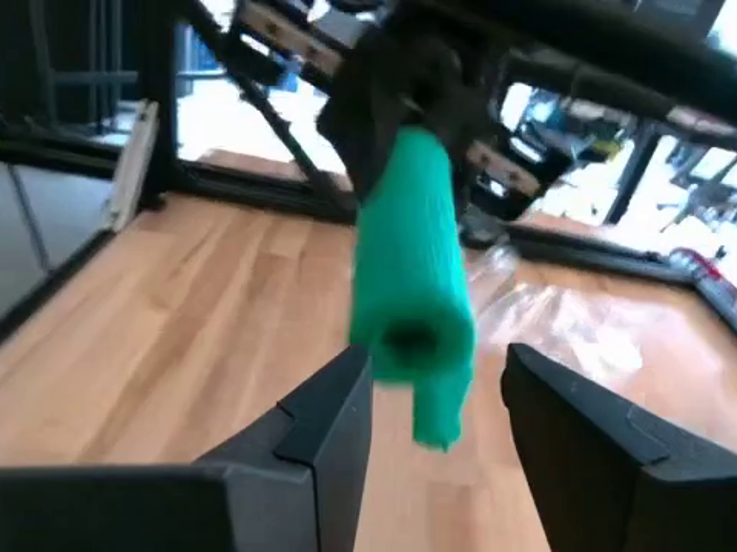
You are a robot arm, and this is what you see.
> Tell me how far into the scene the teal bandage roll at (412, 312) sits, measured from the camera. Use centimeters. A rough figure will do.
About 13 centimeters from the camera.
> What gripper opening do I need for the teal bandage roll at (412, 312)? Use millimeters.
32 millimeters, roughly.
